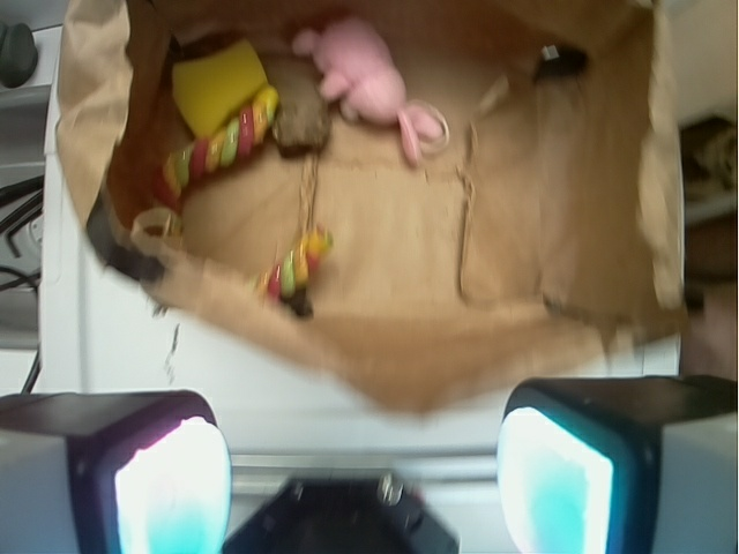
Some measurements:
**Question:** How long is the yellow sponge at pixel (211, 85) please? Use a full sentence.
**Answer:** Measured end to end, the yellow sponge at pixel (211, 85) is approximately 5.3 centimetres.

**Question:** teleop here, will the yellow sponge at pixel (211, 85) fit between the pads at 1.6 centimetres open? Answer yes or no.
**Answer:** No.

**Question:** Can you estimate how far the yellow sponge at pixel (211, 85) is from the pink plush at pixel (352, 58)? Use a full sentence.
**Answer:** The distance separating the pink plush at pixel (352, 58) and the yellow sponge at pixel (211, 85) is roughly 8.2 centimetres.

